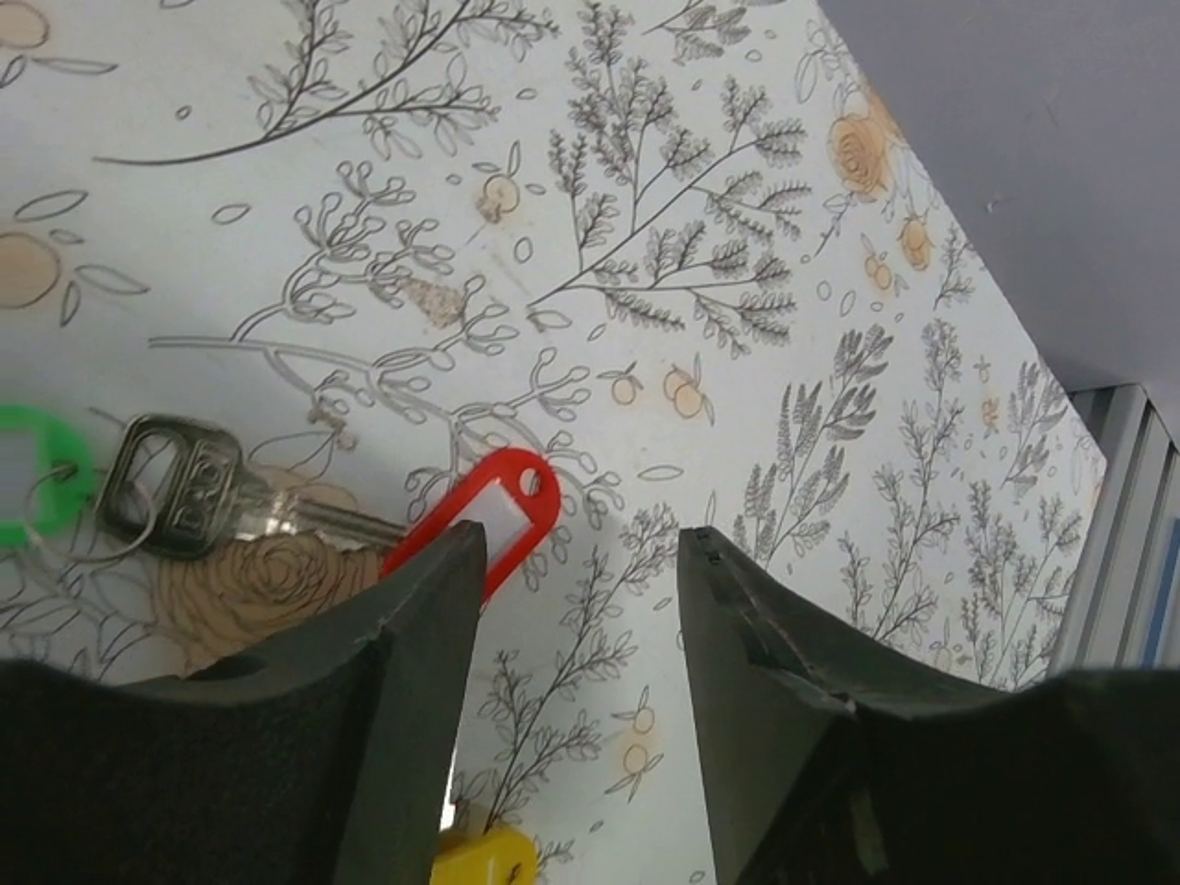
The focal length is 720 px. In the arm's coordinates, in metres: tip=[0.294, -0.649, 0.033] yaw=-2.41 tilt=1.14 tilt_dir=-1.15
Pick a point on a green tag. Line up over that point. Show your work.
Green tag: pixel (39, 443)
Where the gripper would land: (542, 544)
Offset right in the image ≈ -0.093 m
Offset up in the image ≈ 0.013 m
Image right, in the arm's axes = (cos(yaw), sin(yaw)) = (cos(-2.41), sin(-2.41)) = (-0.744, -0.668)
Image up, in the arm's axes = (-sin(yaw), cos(yaw)) = (0.668, -0.744)
Move = offset right · image right + offset up · image up = -0.093 · (-0.744, -0.668) + 0.013 · (0.668, -0.744) = (0.078, 0.052) m
New position = tip + move = (0.294, -0.649) + (0.078, 0.052) = (0.372, -0.597) m
Length of the move = √(0.078² + 0.052²) = 0.094 m
Lined up before the move (within 0.02 m)? 0.094 ≥ 0.02, so no
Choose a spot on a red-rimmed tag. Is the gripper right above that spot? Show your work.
Red-rimmed tag: pixel (502, 474)
Where the gripper would land: (542, 544)
Offset right in the image ≈ -0.011 m
Offset up in the image ≈ 0.015 m
Image right, in the arm's axes = (cos(yaw), sin(yaw)) = (cos(-2.41), sin(-2.41)) = (-0.744, -0.668)
Image up, in the arm's axes = (-sin(yaw), cos(yaw)) = (0.668, -0.744)
Move = offset right · image right + offset up · image up = -0.011 · (-0.744, -0.668) + 0.015 · (0.668, -0.744) = (0.018, -0.004) m
New position = tip + move = (0.294, -0.649) + (0.018, -0.004) = (0.312, -0.653) m
Length of the move = √(0.018² + (-0.004)²) = 0.018 m
Lined up (within 0.02 m)? 0.018 < 0.02, so yes
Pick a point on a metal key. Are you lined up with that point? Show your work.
Metal key: pixel (211, 502)
Where the gripper would land: (542, 544)
Offset right in the image ≈ -0.067 m
Offset up in the image ≈ 0.006 m
Image right, in the arm's axes = (cos(yaw), sin(yaw)) = (cos(-2.41), sin(-2.41)) = (-0.744, -0.668)
Image up, in the arm's axes = (-sin(yaw), cos(yaw)) = (0.668, -0.744)
Move = offset right · image right + offset up · image up = -0.067 · (-0.744, -0.668) + 0.006 · (0.668, -0.744) = (0.054, 0.040) m
New position = tip + move = (0.294, -0.649) + (0.054, 0.040) = (0.348, -0.609) m
Length of the move = √(0.054² + 0.040²) = 0.067 m
Lined up (within 0.02 m)? 0.067 ≥ 0.02, so no
